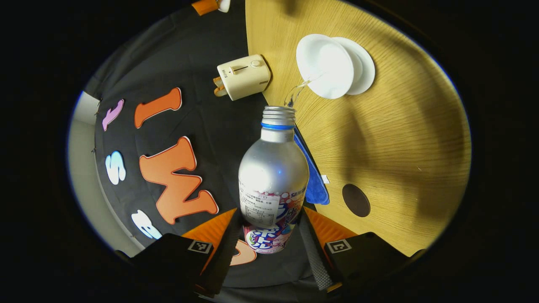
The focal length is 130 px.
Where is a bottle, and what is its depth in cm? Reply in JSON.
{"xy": [274, 167], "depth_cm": 8.8}
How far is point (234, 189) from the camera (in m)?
0.515
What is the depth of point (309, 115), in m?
0.310
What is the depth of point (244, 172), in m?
0.097
